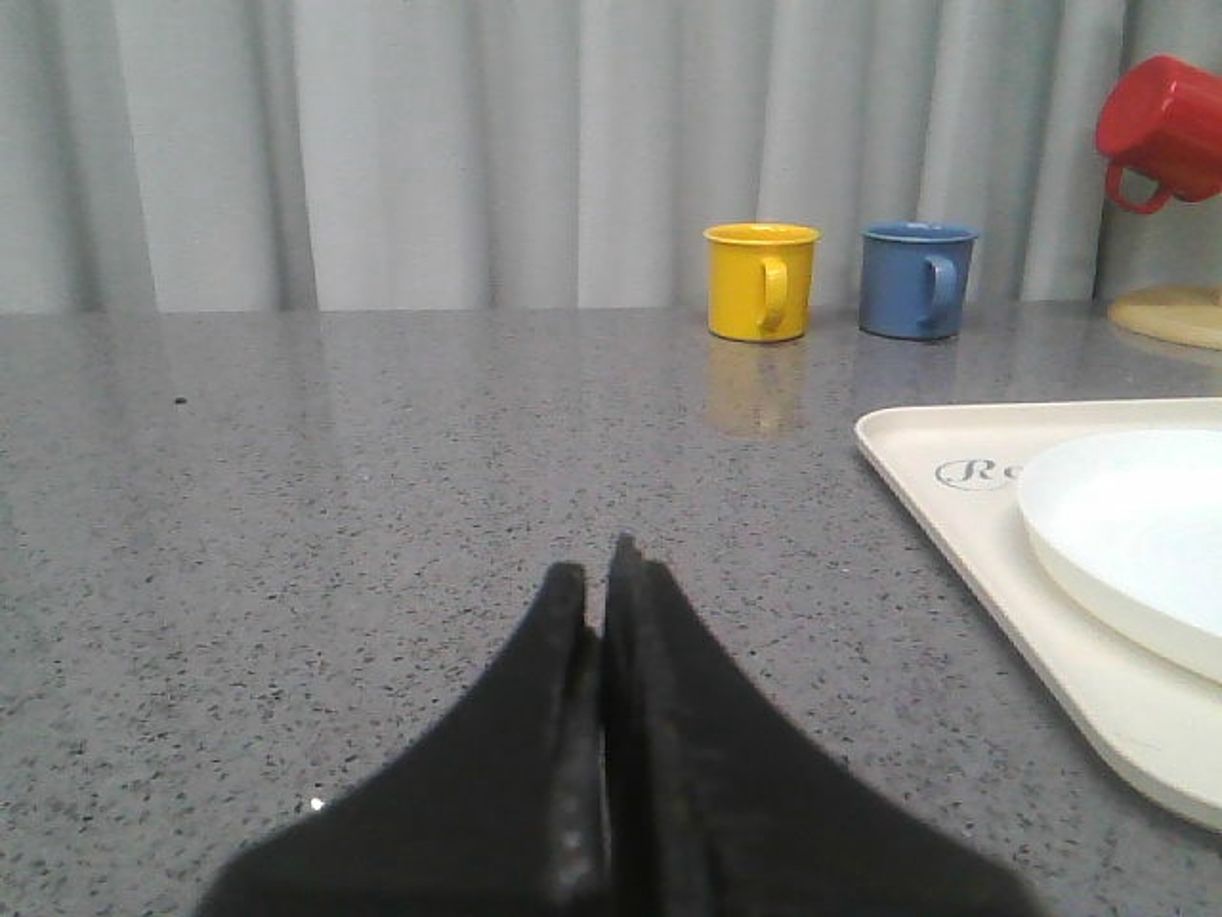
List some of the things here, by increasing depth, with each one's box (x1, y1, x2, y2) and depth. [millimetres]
- beige tray: [855, 397, 1222, 829]; 251 mm
- white plate: [1018, 430, 1222, 682]; 357 mm
- red mug: [1096, 55, 1222, 214]; 587 mm
- yellow mug: [705, 224, 821, 342]; 607 mm
- blue mug: [859, 222, 980, 340]; 620 mm
- round wooden coaster: [1107, 285, 1222, 350]; 641 mm

